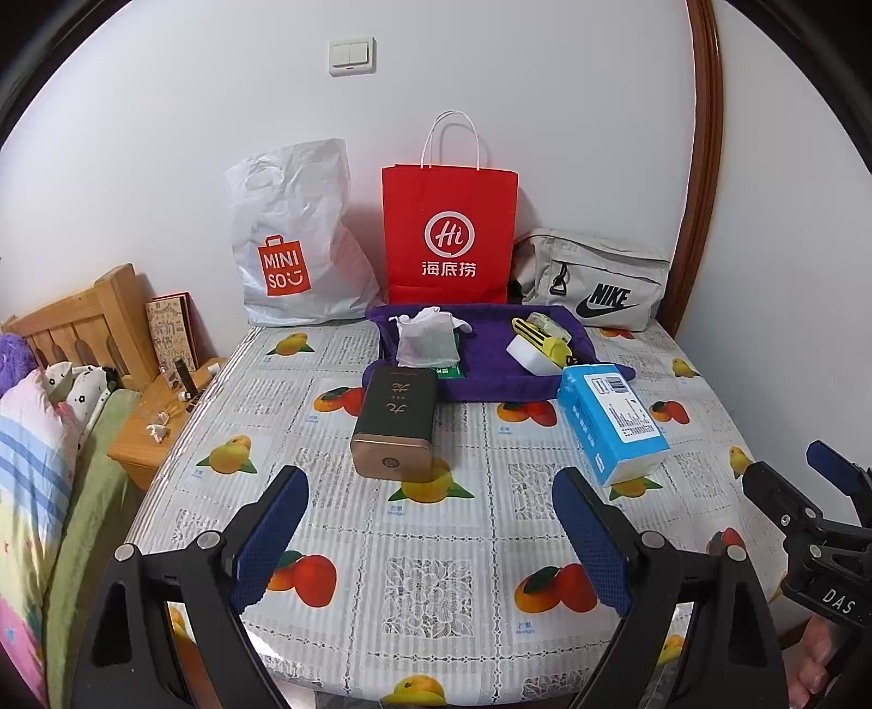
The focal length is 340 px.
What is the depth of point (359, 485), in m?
0.342
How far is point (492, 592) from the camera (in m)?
0.254
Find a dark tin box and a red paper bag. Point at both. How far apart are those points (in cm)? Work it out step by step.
Dark tin box: at (395, 423), depth: about 33.0 cm
Red paper bag: at (450, 235), depth: about 53.6 cm
Difference across the image: about 29.8 cm
Depth difference = 53.6 - 33.0 = 20.6 cm
Distance = sqrt(difference across the image^2 + depth difference^2) = sqrt(29.8^2 + 20.6^2) = 36.2 cm
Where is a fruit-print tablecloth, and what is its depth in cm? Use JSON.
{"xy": [436, 546], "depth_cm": 29.0}
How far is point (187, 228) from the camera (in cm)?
58.8
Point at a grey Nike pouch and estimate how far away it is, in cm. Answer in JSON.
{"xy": [594, 278], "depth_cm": 55.9}
